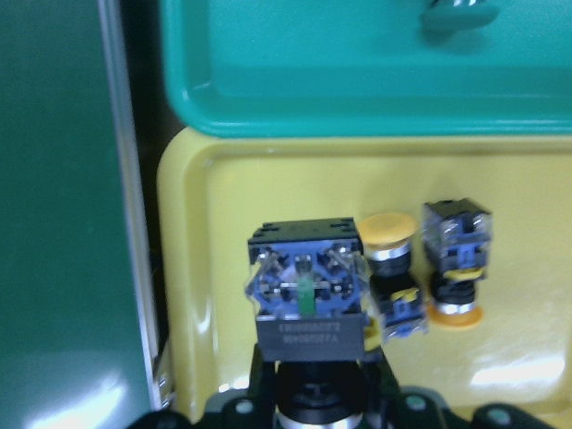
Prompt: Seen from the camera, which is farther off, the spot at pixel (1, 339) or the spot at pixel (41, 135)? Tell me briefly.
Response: The farther one is the spot at pixel (1, 339).

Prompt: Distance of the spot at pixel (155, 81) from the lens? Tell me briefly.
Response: 24cm from the camera.

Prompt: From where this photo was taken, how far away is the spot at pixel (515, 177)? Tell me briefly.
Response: That's 28cm.

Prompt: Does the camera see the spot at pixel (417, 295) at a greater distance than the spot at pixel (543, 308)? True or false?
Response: False

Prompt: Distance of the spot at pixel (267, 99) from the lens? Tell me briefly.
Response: About 24cm from the camera.

